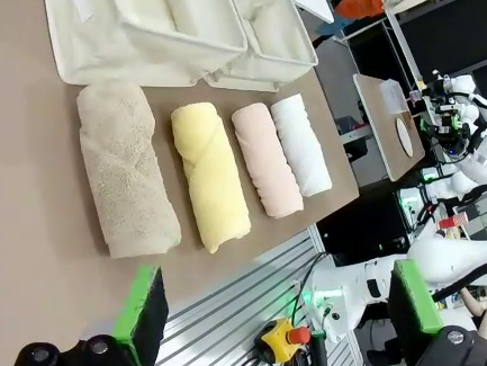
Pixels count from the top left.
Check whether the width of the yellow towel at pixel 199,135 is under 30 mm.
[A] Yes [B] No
[B]
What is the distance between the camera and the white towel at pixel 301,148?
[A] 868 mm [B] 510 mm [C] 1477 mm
[A]
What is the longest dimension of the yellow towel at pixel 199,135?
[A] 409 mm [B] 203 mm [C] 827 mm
[B]
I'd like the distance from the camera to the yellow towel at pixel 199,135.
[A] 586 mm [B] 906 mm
[A]
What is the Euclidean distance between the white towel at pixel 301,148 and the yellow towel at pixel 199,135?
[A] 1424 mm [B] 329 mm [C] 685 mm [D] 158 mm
[B]
